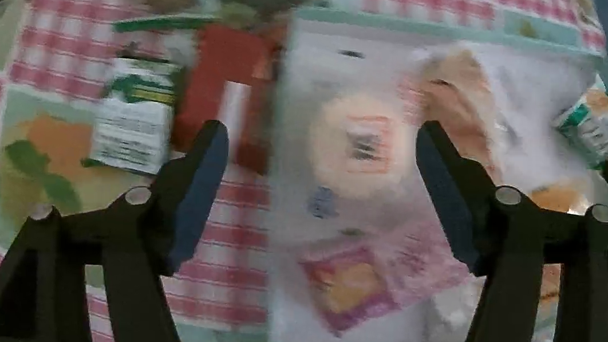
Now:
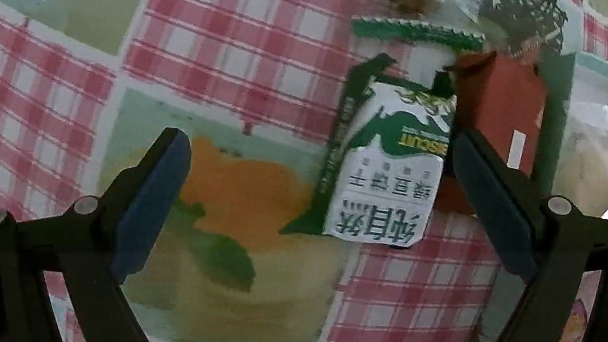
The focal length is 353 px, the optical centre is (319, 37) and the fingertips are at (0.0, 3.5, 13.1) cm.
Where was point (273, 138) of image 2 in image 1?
[81, 107]
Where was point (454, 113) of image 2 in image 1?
[181, 73]
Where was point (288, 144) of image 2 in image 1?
[89, 110]
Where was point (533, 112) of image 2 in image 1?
[249, 67]
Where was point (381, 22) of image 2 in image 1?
[129, 22]
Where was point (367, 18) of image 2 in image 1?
[122, 21]
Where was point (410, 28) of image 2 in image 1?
[151, 22]
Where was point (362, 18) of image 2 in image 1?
[119, 20]
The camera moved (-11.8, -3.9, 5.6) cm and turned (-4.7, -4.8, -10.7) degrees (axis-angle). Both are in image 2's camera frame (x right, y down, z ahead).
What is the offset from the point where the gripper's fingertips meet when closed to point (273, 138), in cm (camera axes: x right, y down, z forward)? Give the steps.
Match in image 1: (81, 107)
Lens distortion: too large to triangulate
Estimated depth ≈ 13.8 cm
Right of the camera ≈ -1.9 cm
Down from the camera ≈ 4.1 cm
Offset = (right, down, depth) - fingertips = (-1.9, 4.1, 13.8) - (0.0, 3.5, 13.1) = (-1.9, 0.6, 0.7) cm
Between the fingers? maybe
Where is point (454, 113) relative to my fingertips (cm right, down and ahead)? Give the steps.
Match in image 1: (181, 73)
Lens distortion: too large to triangulate
Estimated depth ≈ 14.1 cm
Right of the camera ≈ 5.8 cm
Down from the camera ≈ 3.3 cm
Offset = (right, down, depth) - fingertips = (5.8, 3.3, 14.1) - (0.0, 3.5, 13.1) = (5.8, -0.2, 1.0) cm
Between the fingers? no
